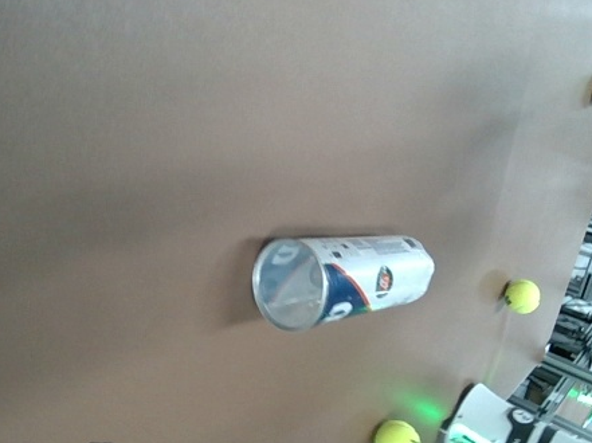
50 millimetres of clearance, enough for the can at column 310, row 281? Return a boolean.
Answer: false
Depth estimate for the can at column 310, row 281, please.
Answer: 0.416 metres
